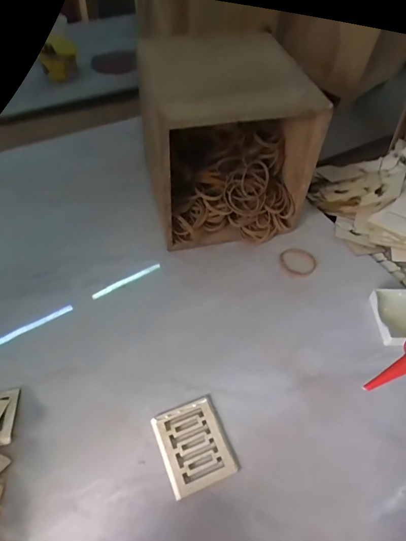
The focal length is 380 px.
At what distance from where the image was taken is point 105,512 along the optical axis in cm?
35.2

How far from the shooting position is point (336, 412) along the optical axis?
1.381ft

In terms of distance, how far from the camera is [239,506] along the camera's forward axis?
14.20 inches

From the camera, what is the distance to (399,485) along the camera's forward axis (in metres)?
0.373

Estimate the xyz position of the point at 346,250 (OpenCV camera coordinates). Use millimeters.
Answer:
(216, -29, 572)

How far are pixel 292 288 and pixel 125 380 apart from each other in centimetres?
25.4

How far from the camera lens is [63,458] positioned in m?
0.381

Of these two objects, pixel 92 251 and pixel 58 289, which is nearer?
pixel 58 289

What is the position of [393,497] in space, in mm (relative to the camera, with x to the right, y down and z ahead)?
(183, 218, 365)

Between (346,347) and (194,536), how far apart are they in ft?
0.885

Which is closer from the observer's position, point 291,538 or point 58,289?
point 291,538

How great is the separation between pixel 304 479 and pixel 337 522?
0.043 m

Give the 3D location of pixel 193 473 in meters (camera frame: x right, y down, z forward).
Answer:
(-0.009, 0.200, 0.374)

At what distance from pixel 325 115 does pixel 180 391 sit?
37.2 centimetres

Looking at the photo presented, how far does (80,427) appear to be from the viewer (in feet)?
1.318

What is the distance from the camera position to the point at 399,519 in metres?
0.353

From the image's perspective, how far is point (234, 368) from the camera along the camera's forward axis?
449 millimetres

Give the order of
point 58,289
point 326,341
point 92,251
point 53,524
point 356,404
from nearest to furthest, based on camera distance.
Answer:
point 53,524 → point 356,404 → point 326,341 → point 58,289 → point 92,251

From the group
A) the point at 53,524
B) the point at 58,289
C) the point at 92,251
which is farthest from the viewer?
the point at 92,251

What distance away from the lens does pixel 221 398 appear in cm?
42.3

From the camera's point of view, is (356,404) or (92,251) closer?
(356,404)

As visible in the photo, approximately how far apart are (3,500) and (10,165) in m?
0.614

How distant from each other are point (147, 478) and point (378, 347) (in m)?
0.307
